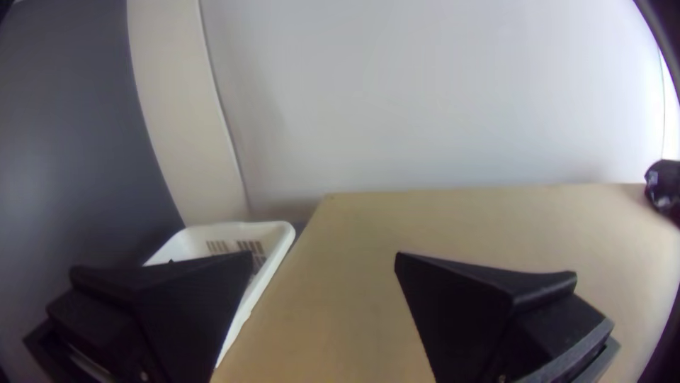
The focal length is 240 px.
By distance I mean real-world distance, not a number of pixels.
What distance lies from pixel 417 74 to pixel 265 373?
646 mm

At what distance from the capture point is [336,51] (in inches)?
21.23

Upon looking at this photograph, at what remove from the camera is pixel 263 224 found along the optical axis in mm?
525

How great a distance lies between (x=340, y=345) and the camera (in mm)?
247

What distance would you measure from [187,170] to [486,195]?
3.586ft

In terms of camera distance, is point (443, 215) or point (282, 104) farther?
point (282, 104)

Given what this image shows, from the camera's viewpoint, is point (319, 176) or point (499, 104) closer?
point (499, 104)

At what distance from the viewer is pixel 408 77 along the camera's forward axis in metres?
0.519

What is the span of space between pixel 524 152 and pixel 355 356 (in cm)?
65.1

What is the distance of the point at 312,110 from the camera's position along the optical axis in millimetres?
641

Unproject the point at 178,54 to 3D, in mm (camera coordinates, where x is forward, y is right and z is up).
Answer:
(692, -549, 539)

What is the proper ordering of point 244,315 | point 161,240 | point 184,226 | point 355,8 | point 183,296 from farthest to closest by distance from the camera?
point 184,226
point 161,240
point 355,8
point 244,315
point 183,296

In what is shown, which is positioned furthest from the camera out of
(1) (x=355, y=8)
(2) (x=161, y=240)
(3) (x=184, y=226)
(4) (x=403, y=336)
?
(3) (x=184, y=226)

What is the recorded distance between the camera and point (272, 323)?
0.962 ft

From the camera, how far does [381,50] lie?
505 millimetres

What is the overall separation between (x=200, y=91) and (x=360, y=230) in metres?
0.739

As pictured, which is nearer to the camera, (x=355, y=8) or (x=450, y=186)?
(x=355, y=8)

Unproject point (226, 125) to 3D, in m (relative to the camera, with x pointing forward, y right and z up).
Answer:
(0.778, -0.335, 0.244)

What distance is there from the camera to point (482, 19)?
1.226 feet

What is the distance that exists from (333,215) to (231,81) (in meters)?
0.530

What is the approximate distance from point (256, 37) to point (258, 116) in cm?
24.8

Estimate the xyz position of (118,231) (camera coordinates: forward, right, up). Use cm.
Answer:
(82.8, -94.3, -16.3)

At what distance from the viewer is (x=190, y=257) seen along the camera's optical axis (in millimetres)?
625
